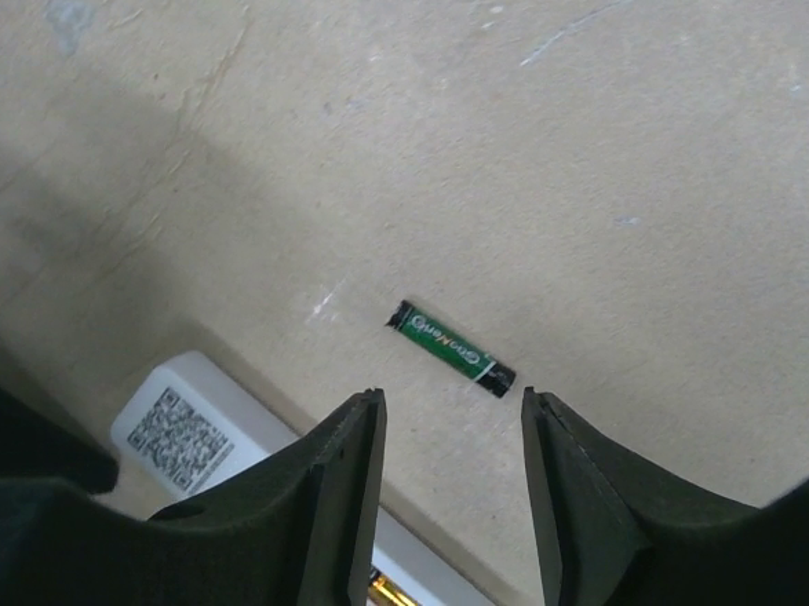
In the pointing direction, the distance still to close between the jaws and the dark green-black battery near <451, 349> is 0.03 metres.
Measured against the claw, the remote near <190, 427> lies left.
